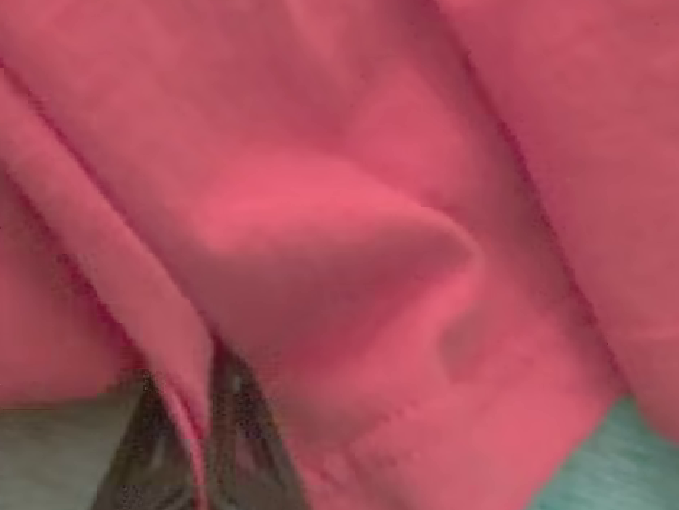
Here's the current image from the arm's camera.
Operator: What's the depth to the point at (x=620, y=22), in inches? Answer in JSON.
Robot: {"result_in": 4.3}
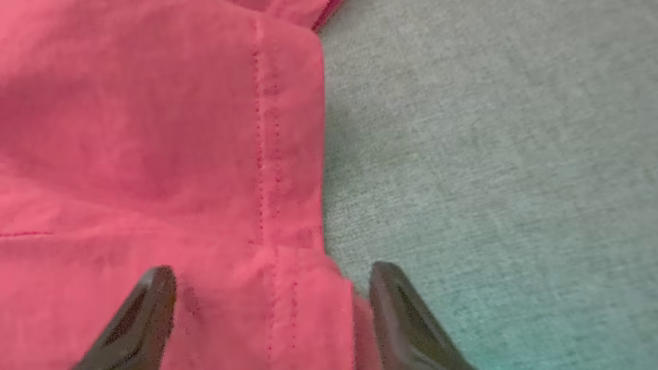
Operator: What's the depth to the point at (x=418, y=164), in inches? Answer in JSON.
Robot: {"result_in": 5.6}
